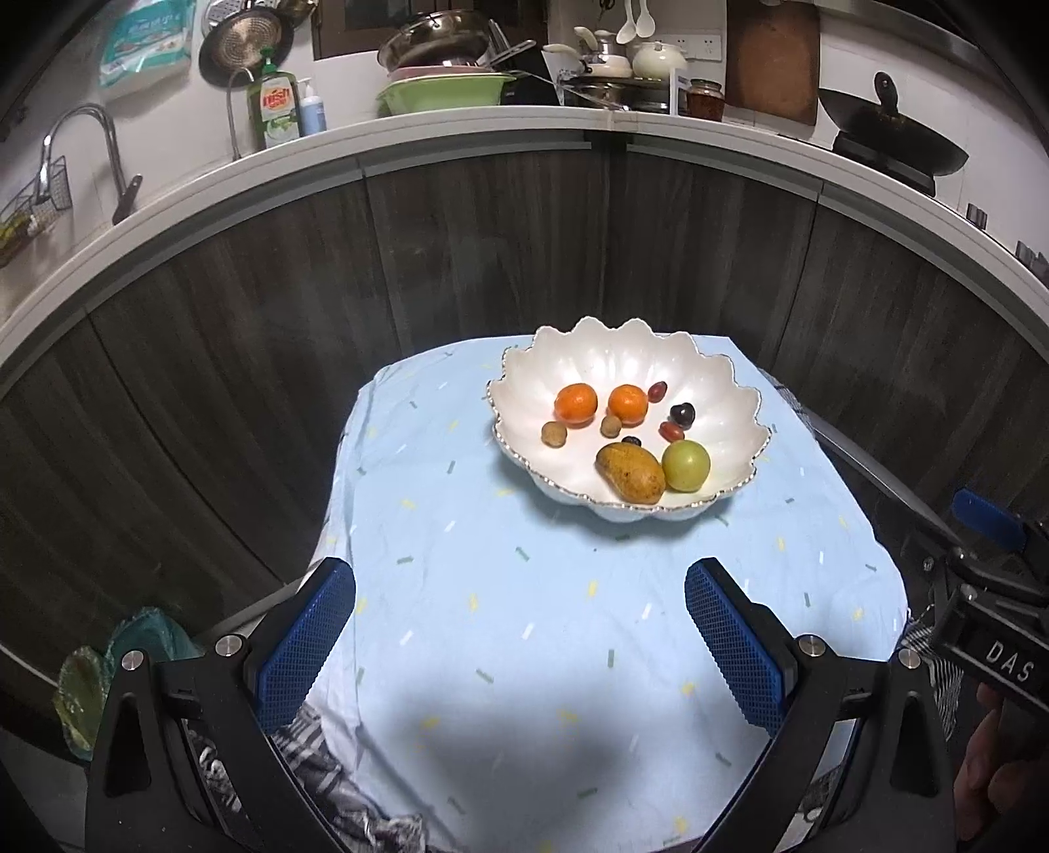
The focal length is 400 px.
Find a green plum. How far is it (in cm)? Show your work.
Pixel: (686, 464)
Endpoints: (686, 439), (686, 493)
Size in pixels = 493 - 439 = 54 px
Actual size ≈ 4.9 cm
Depth = focal length * actual size / size in pixels = 400 * 4.9 / 54 = 36.3 cm
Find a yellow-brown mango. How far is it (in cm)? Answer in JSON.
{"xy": [631, 473], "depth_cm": 34.3}
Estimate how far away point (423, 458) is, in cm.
41.3
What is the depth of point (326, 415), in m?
0.567
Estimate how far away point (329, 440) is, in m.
0.596
